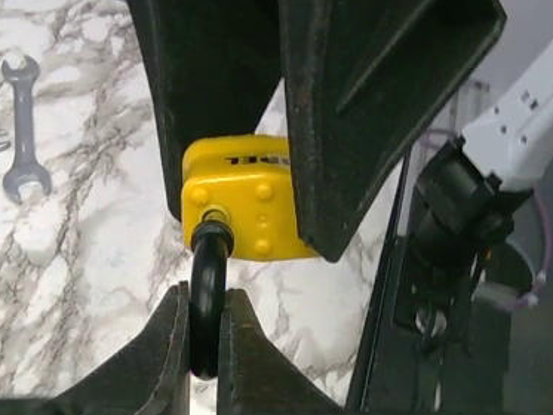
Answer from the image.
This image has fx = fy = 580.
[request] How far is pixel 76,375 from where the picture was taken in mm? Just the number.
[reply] 481
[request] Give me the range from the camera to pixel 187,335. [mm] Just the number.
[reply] 108
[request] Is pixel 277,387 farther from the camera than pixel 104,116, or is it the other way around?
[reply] pixel 104,116
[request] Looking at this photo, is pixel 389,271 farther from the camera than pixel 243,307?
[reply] yes
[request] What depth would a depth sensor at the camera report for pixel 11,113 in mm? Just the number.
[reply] 652
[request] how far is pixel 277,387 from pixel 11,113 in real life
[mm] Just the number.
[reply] 659
